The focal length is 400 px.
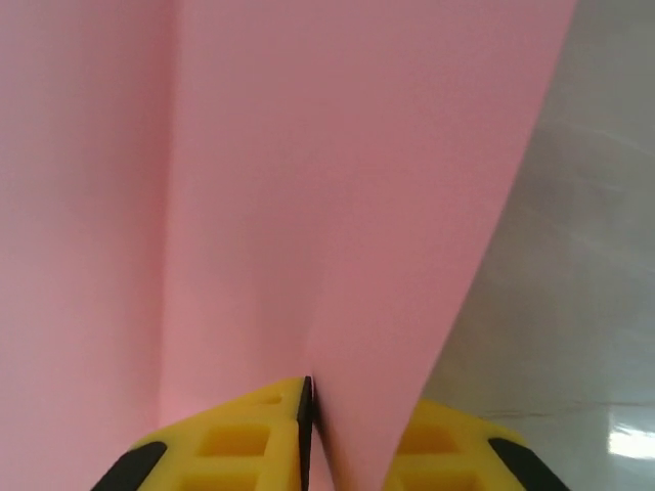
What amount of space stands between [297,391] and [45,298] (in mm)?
106

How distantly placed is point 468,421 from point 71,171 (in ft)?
0.42

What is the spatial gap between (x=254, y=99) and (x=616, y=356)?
95 mm

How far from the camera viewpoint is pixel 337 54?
88mm

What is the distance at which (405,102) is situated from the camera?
86 mm

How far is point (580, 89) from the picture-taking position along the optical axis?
0.239ft

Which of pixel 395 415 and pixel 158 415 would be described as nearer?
pixel 395 415

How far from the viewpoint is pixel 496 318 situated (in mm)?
84

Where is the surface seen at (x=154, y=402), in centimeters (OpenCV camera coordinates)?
(-5.5, 5.1, 13.1)

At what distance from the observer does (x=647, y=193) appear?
7.1 centimetres

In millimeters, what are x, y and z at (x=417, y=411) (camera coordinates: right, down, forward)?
(17, 30, 72)

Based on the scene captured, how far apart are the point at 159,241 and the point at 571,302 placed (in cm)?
10.7

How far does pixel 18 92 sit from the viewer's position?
0.12 metres

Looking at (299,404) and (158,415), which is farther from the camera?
(158,415)

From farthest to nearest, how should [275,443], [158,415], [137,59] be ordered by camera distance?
[158,415]
[137,59]
[275,443]

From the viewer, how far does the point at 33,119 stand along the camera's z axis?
0.403 feet

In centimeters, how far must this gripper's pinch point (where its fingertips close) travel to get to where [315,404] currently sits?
0.3

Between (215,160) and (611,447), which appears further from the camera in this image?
(215,160)

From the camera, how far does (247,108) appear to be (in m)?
0.10

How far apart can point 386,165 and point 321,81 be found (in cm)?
2.4

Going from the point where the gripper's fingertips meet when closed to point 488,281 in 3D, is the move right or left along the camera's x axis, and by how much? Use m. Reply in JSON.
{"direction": "right", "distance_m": 0.034}

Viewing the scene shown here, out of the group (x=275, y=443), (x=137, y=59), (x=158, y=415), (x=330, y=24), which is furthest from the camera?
(x=158, y=415)

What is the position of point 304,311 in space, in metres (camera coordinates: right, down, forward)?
(-0.004, 0.017, 0.103)

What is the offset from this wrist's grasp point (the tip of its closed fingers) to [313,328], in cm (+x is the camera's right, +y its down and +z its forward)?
(-0.3, -1.4, 1.0)

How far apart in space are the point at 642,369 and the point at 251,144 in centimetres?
9.6

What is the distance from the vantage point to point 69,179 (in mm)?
124

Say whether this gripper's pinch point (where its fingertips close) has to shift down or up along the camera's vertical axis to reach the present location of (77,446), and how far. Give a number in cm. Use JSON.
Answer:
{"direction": "down", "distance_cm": 3.7}
